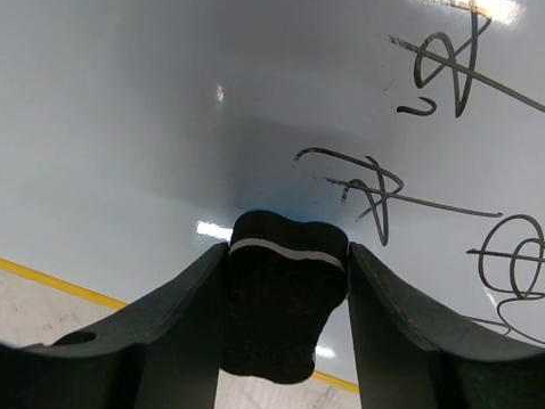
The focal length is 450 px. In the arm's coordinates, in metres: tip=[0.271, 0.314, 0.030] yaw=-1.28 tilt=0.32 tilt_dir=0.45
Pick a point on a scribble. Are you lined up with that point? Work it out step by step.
Scribble: pixel (349, 185)
Spot straight below the gripper: (286, 255)
Offset right in the picture ≈ 0.022 m
Offset up in the picture ≈ 0.016 m
Picture right, in the arm's axes = (cos(yaw), sin(yaw)) = (cos(-1.28), sin(-1.28)) = (0.287, -0.958)
Picture up, in the arm's axes = (-sin(yaw), cos(yaw)) = (0.958, 0.287)
Move = offset right × picture right + offset up × picture up = 0.022 × (0.287, -0.958) + 0.016 × (0.958, 0.287) = (0.022, -0.016) m
Target = tip + move = (0.271, 0.314) + (0.022, -0.016) = (0.293, 0.298) m
Distance to move = √(0.022² + (-0.016)²) = 0.027 m
Lined up (within 0.02 m)? 0.027 ≥ 0.02, so no
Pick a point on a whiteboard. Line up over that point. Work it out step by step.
Whiteboard: pixel (144, 83)
Spot straight below the gripper: (286, 255)
Offset right in the picture ≈ -0.044 m
Offset up in the picture ≈ 0.053 m
Picture right, in the arm's axes = (cos(yaw), sin(yaw)) = (cos(-1.28), sin(-1.28)) = (0.287, -0.958)
Picture up, in the arm's axes = (-sin(yaw), cos(yaw)) = (0.958, 0.287)
Move = offset right × picture right + offset up × picture up = -0.044 × (0.287, -0.958) + 0.053 × (0.958, 0.287) = (0.038, 0.057) m
Target = tip + move = (0.271, 0.314) + (0.038, 0.057) = (0.309, 0.371) m
Distance to move = √(0.038² + 0.057²) = 0.069 m
Already lined up (within 0.02 m)? 0.069 ≥ 0.02, so no
